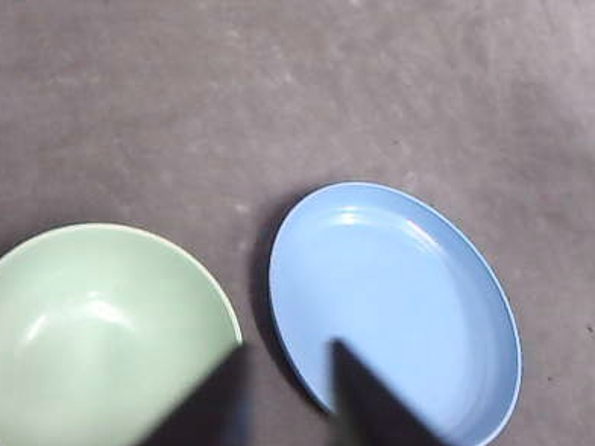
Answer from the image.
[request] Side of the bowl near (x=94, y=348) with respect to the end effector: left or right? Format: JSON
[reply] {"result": "left"}
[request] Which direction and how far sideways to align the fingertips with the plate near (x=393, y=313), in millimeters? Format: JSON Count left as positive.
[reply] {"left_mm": -72}
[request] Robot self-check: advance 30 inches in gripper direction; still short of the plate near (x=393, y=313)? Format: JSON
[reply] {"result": false}
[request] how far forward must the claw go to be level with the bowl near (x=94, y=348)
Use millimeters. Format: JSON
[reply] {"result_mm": 223}
